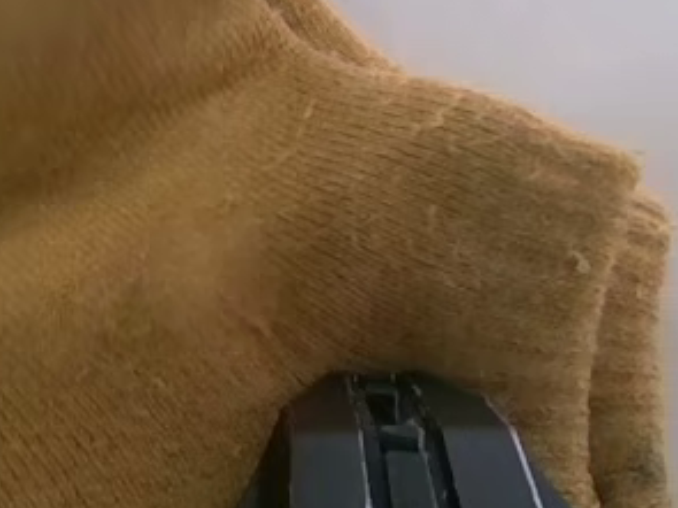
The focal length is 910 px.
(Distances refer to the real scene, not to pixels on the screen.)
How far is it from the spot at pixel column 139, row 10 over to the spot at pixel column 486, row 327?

5.1 centimeters.

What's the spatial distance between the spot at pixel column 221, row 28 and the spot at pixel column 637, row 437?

6.5 centimeters.

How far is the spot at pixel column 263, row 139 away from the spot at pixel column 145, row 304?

2.2 centimeters.

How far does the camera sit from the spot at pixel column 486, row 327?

9.2 centimeters.

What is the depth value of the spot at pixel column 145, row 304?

9.3 centimeters.

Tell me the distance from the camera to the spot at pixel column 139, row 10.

10.1 centimeters.

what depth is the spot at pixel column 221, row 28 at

10.4 centimeters.

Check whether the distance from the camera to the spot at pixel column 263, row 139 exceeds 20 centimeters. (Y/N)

N.

